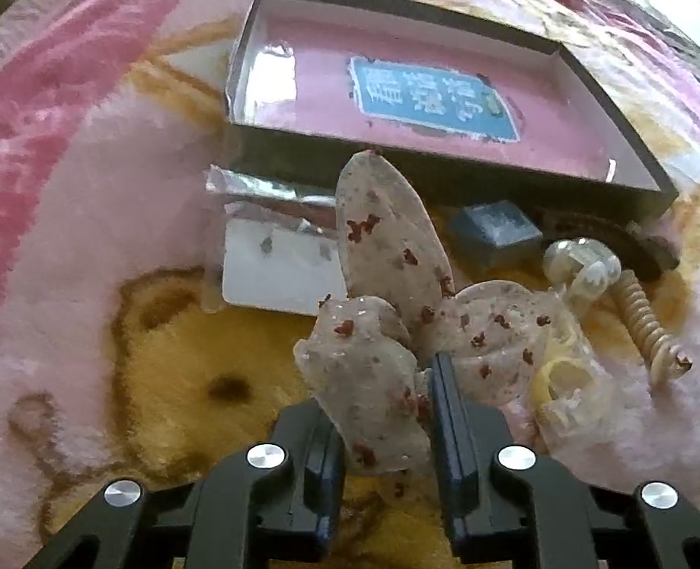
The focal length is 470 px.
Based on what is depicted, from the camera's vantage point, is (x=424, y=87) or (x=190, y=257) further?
(x=424, y=87)

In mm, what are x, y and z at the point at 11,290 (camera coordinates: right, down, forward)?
(-153, 5, 172)

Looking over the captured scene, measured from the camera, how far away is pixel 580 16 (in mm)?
625

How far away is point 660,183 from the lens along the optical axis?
0.289 metres

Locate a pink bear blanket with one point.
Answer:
(32,242)

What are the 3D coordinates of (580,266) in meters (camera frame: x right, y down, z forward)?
(0.115, -0.008, 0.216)

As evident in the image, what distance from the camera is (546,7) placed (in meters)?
0.594

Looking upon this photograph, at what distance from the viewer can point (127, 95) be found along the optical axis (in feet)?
0.876

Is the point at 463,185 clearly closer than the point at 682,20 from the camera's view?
Yes

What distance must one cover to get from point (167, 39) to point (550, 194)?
1.003 feet

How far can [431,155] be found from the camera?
0.732ft

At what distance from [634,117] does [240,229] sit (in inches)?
18.02

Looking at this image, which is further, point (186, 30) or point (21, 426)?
point (186, 30)

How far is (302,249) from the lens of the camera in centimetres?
20.0

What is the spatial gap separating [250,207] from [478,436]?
146 mm

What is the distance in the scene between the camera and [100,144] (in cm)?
23.6

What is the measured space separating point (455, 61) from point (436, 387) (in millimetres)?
362

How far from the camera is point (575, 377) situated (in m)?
0.186
